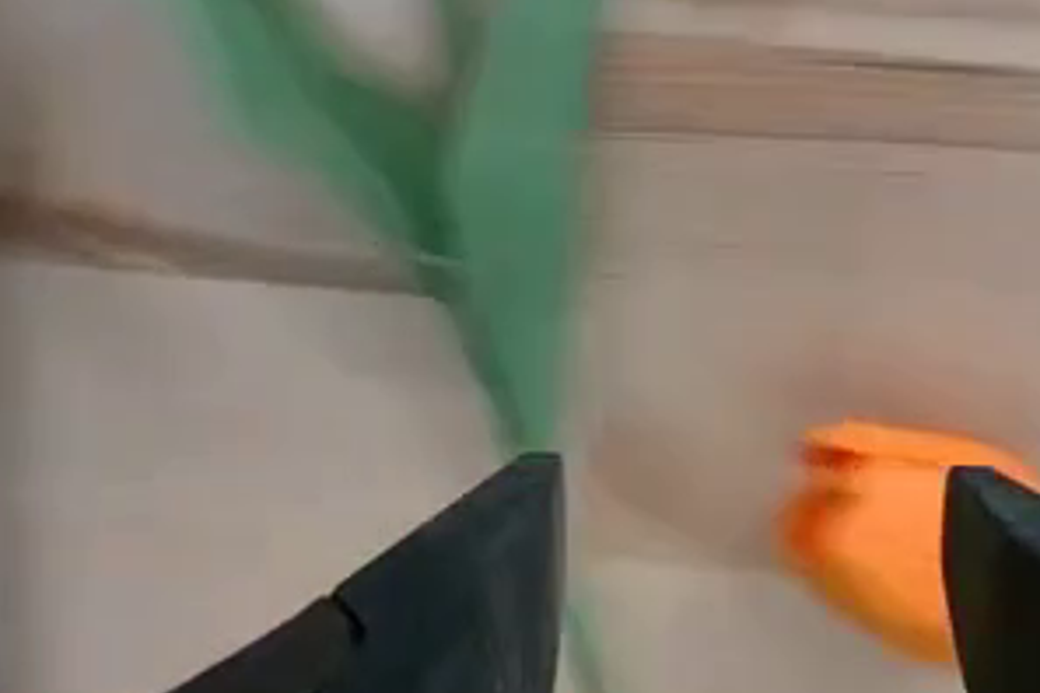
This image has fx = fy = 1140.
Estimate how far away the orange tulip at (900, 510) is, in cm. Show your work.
Actual size ≈ 3.4 cm
Edge pixels: (844, 615), (944, 430)
Size in the image = √((944 − 844)² + (615 − 430)²) = 210 px
Depth = focal length × actual size ÷ size in the image = 1140 × 3.4 ÷ 210 = 18.5 cm
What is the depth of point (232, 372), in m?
0.19
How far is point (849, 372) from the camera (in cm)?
18.6
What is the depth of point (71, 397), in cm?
18.9
